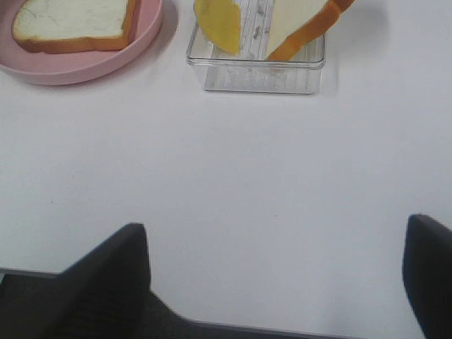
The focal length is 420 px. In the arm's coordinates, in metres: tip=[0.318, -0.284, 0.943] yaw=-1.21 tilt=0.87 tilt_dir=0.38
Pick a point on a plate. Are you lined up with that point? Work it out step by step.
Plate: at (40, 68)
Going straight down, the gripper lands at: (269, 326)
Gap right in the image ≈ -0.250 m
Gap up in the image ≈ 0.264 m
Image right, in the arm's axes = (cos(yaw), sin(yaw)) = (cos(-1.21), sin(-1.21)) = (0.353, -0.936)
Image up, in the arm's axes = (-sin(yaw), cos(yaw)) = (0.936, 0.353)
Move = gap right × image right + gap up × image up = -0.250 × (0.353, -0.936) + 0.264 × (0.936, 0.353) = (0.159, 0.327) m
Target = tip + move = (0.318, -0.284) + (0.159, 0.327) = (0.477, 0.043) m
Length of the move = √(0.159² + 0.327²) = 0.364 m
Lined up (within 0.02 m)? 0.364 ≥ 0.02, so no
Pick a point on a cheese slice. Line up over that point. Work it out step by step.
Cheese slice: at (217, 13)
Going straight down, the gripper lands at: (269, 326)
Gap right in the image ≈ -0.056 m
Gap up in the image ≈ 0.310 m
Image right, in the arm's axes = (cos(yaw), sin(yaw)) = (cos(-1.21), sin(-1.21)) = (0.353, -0.936)
Image up, in the arm's axes = (-sin(yaw), cos(yaw)) = (0.936, 0.353)
Move = gap right × image right + gap up × image up = -0.056 × (0.353, -0.936) + 0.310 × (0.936, 0.353) = (0.270, 0.162) m
Target = tip + move = (0.318, -0.284) + (0.270, 0.162) = (0.588, -0.122) m
Length of the move = √(0.270² + 0.162²) = 0.315 m
Already lined up (within 0.02 m)? 0.315 ≥ 0.02, so no
